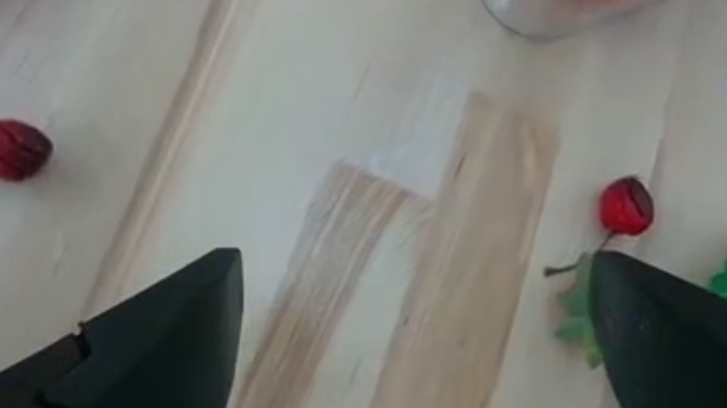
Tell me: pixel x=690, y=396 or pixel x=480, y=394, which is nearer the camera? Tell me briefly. I'd say pixel x=690, y=396.
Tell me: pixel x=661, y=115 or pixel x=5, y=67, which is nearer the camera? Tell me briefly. I'd say pixel x=5, y=67.
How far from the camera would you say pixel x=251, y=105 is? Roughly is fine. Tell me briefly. Around 24 cm.
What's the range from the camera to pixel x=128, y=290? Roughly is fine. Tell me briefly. Maybe 22 cm.
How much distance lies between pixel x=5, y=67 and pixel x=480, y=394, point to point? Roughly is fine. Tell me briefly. That's roughly 20 cm.
